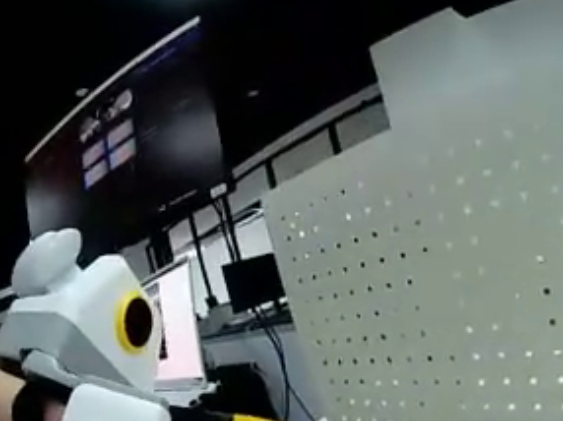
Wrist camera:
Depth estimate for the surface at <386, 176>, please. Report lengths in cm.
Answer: 38.2 centimetres.
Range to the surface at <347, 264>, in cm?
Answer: 43.4 centimetres.
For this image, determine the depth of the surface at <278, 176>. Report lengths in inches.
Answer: 196.9 inches.
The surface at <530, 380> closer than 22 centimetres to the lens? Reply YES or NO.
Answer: NO.
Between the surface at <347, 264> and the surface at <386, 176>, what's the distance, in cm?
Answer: 10.8 centimetres.
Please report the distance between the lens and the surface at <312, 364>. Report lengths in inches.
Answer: 19.8 inches.
